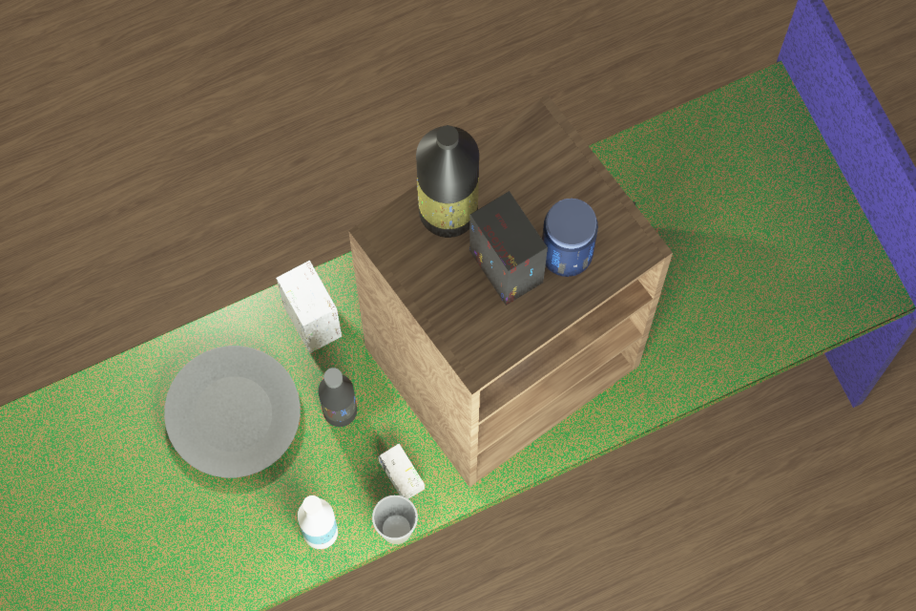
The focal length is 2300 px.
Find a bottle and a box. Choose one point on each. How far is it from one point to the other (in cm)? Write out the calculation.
Bottle: pixel (337, 398), depth ~ 383.5 cm
Box: pixel (309, 306), depth ~ 386.9 cm
Offset in the image plane ~ 16.0 cm
Depth offset = 386.9 - 383.5 = 3.4 cm
Straight-line distance = sqrt(offset in the image plane**2 + depth offset**2) = sqrt(16.0**2 + 3.4**2) = 16.4 cm
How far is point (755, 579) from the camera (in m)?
4.619
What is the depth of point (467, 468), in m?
3.843
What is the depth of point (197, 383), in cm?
400.2
